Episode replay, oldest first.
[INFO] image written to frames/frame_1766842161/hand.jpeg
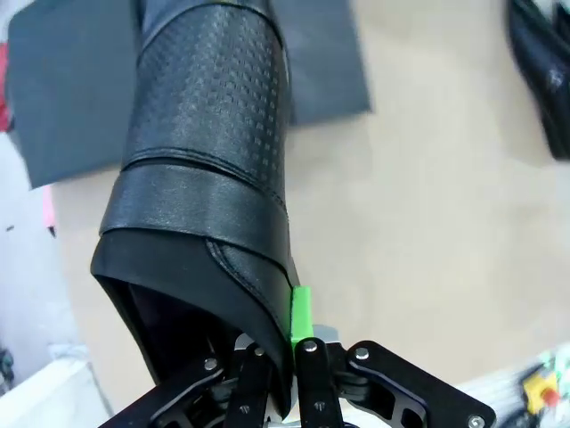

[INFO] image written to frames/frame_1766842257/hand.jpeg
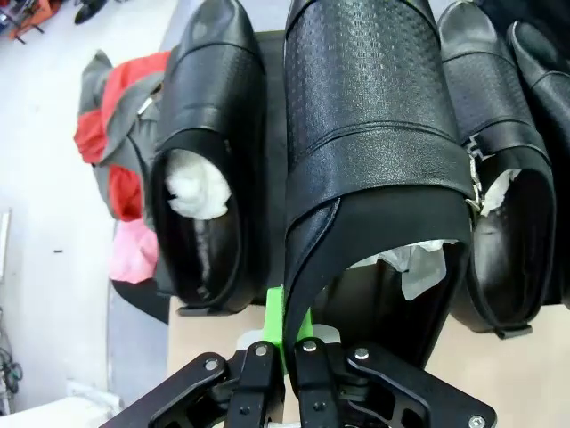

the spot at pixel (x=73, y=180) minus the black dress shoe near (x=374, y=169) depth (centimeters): 146
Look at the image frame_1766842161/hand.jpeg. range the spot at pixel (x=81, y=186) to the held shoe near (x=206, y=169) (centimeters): 40
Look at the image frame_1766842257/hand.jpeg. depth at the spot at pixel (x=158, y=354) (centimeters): 126
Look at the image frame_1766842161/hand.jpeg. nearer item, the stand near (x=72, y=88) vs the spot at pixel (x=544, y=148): stand near (x=72, y=88)
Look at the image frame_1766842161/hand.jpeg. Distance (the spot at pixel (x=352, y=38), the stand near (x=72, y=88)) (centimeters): 31
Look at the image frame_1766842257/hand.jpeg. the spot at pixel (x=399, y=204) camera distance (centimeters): 9
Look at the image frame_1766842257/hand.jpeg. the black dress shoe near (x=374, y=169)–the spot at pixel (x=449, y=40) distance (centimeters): 20
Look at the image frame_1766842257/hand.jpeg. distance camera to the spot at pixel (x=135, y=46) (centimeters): 168
